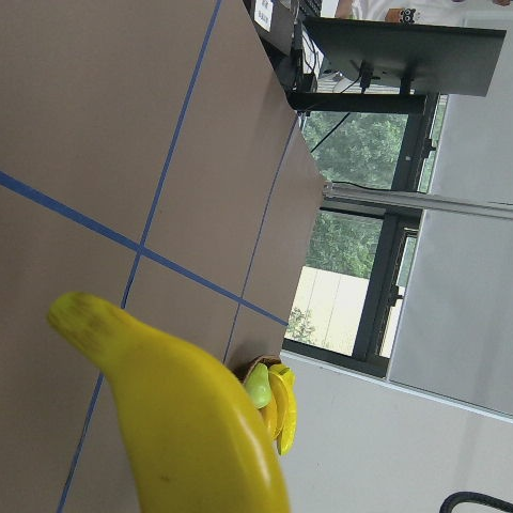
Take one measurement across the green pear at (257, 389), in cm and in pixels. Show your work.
Actual size ~ 7.7 cm
Edges: (254, 367), (261, 407)
Size in the image = sqrt((261 - 254)**2 + (407 - 367)**2) = 41 px
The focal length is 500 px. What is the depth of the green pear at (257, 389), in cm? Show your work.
Depth = focal length * actual size / size in the image = 500 * 7.7 / 41 = 93.9 cm
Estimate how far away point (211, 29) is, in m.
0.658
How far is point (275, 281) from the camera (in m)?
1.134
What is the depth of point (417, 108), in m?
1.047
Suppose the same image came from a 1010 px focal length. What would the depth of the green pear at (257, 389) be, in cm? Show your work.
Depth = focal length * actual size / size in the image = 1010 * 7.7 / 41 = 189.7 cm
